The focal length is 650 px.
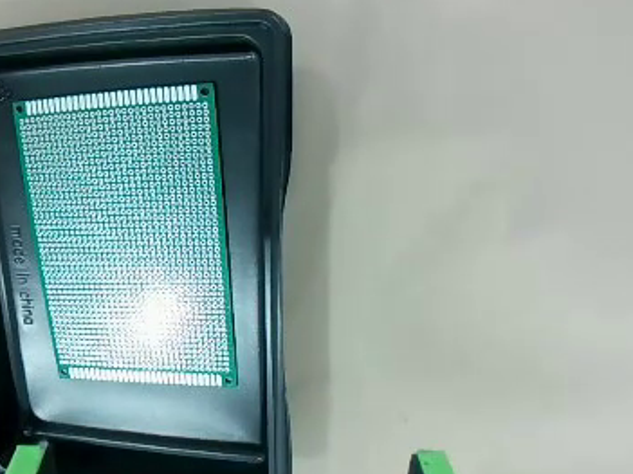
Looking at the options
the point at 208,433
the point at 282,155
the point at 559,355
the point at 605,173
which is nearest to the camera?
the point at 282,155

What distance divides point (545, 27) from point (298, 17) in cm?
8.5

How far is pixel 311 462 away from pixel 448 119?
0.151m

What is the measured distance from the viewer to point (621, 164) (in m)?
0.217

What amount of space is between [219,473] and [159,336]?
0.206ft

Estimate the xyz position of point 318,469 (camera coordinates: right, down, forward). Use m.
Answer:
(0.002, 0.099, 0.265)

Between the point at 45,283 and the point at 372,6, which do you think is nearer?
the point at 372,6

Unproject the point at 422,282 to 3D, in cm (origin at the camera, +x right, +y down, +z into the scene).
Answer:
(4.0, 1.6, 23.6)

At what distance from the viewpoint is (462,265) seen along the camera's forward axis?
0.765ft

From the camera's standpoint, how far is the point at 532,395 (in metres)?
0.246

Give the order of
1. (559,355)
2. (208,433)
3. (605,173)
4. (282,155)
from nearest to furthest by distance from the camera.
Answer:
1. (282,155)
2. (605,173)
3. (559,355)
4. (208,433)

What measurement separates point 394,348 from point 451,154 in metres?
0.077

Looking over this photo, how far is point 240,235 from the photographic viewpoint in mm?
236

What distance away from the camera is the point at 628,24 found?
20.2 cm

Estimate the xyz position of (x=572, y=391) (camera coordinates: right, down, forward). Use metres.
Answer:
(0.106, 0.061, 0.244)

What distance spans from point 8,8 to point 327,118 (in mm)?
129

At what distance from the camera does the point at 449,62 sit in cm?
21.3

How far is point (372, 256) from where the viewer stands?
23.5cm

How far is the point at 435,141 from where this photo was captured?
0.221m

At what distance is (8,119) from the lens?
23.0 cm

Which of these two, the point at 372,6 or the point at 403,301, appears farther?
the point at 403,301

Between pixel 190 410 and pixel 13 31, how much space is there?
0.166 metres

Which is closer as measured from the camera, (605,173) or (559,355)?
(605,173)
